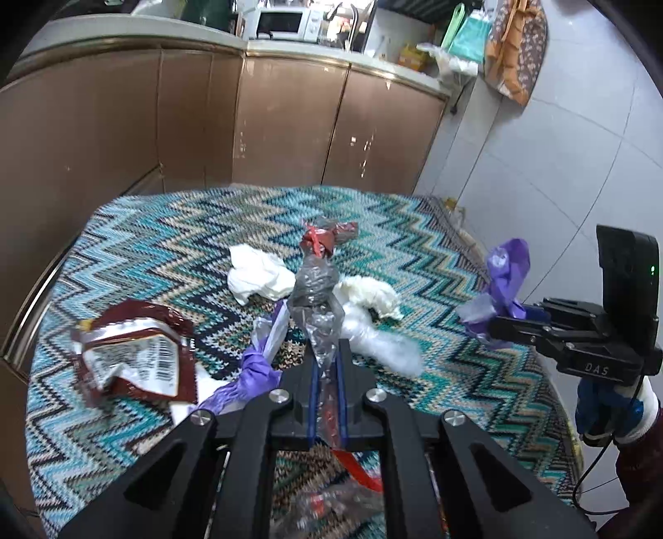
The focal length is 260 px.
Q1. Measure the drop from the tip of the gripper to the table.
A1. 6.9 centimeters

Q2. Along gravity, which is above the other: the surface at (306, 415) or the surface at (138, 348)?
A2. the surface at (306, 415)

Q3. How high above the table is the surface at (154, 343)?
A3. 3.0 centimeters

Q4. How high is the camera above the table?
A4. 18.4 centimeters

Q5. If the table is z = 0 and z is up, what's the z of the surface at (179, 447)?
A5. 10.3 centimeters

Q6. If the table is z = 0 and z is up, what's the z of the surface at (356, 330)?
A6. 2.5 centimeters

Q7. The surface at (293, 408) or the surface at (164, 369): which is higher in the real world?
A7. the surface at (293, 408)

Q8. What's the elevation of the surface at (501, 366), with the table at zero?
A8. 0.0 centimeters

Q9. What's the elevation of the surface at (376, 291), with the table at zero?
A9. 2.8 centimeters

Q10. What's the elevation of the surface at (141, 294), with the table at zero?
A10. 0.0 centimeters

